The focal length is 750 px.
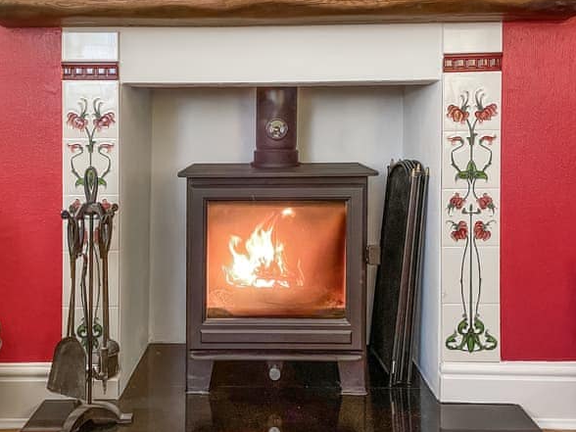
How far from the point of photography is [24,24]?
211cm

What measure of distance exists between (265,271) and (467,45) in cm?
89

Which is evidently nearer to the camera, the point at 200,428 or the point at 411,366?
the point at 200,428

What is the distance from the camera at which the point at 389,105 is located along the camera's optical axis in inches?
104

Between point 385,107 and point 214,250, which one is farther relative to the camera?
point 385,107

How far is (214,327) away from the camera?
2203 mm

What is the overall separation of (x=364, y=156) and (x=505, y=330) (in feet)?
2.63

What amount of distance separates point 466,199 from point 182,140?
3.39ft

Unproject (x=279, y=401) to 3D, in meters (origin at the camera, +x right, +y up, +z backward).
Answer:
(-0.02, -0.54, -2.18)

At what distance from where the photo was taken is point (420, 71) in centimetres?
216

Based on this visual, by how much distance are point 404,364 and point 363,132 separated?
2.75 ft

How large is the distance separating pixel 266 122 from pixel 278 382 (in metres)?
0.80

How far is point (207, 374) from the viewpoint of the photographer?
2.22m

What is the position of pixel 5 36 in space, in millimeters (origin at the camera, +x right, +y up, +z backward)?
(-813, 516, -2149)

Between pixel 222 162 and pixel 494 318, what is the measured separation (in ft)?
3.53

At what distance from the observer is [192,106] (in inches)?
104

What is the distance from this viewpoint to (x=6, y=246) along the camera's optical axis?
86.6 inches

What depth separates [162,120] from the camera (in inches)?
105

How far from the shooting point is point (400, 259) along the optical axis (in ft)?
7.56

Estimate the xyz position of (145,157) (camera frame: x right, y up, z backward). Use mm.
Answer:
(-484, 200, -2542)
